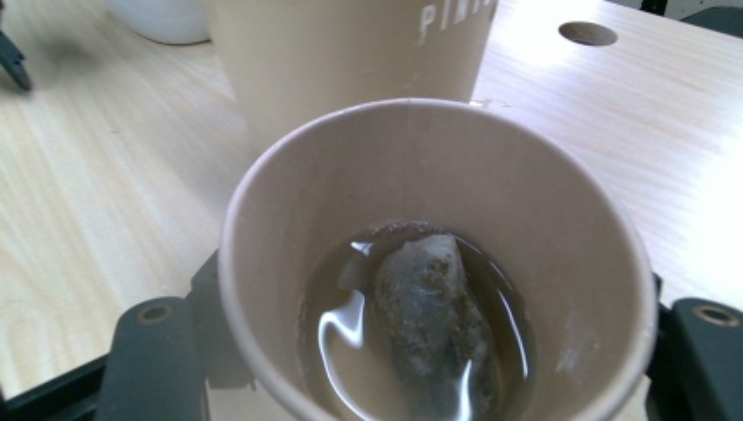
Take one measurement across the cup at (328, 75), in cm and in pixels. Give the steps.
Actual span ≈ 12.3 cm
Opposite edges: (228, 75), (475, 75)
Span in the image = 475 - 228 = 247 px
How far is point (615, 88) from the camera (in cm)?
28.2
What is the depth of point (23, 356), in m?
0.15
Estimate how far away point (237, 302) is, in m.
0.06
